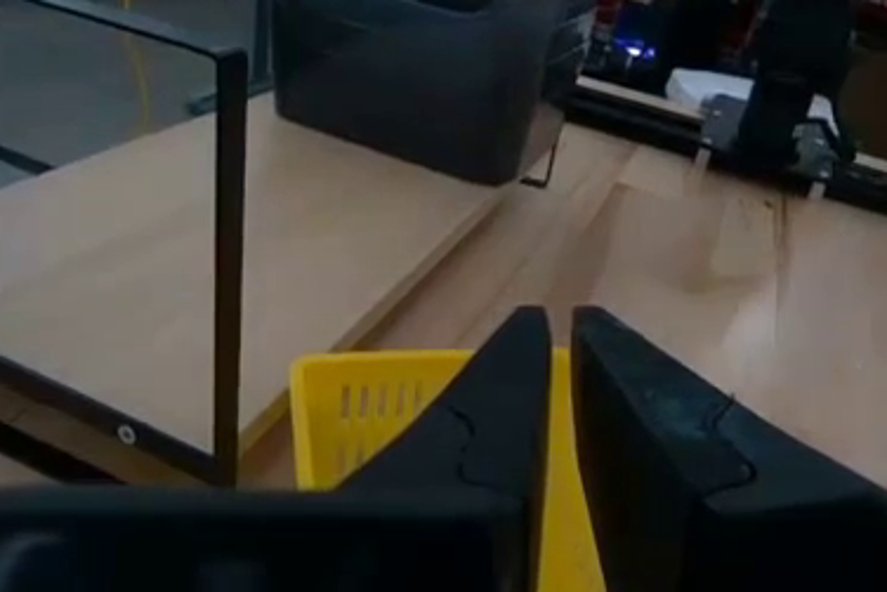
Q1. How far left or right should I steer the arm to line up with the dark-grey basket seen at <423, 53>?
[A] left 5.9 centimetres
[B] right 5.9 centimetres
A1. [A]

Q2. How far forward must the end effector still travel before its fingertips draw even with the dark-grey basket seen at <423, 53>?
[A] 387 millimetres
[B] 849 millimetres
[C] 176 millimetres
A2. [A]

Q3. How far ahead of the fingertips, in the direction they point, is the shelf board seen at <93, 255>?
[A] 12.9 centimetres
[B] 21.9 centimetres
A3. [B]

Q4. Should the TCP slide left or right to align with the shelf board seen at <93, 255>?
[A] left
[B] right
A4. [A]

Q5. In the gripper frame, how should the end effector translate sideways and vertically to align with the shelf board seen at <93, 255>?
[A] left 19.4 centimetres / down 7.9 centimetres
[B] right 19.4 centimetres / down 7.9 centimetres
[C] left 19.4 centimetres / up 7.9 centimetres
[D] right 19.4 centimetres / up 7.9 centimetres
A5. [A]

